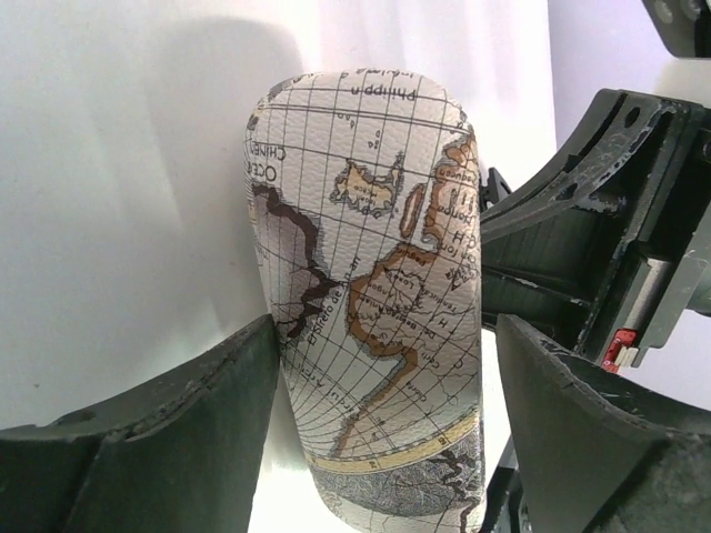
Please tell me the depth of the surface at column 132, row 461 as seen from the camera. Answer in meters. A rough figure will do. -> 0.06
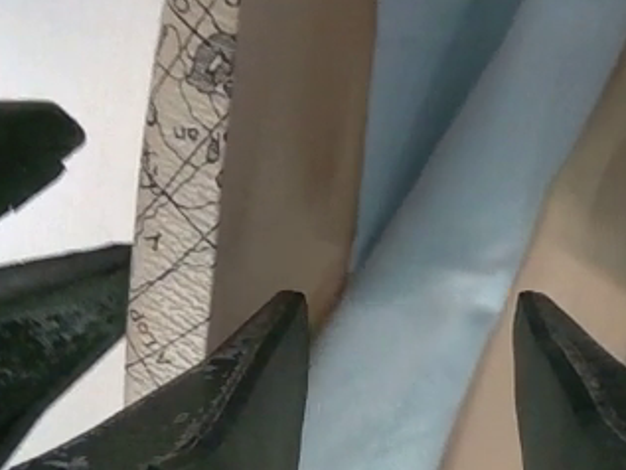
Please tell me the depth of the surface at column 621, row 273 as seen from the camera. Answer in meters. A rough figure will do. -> 0.15
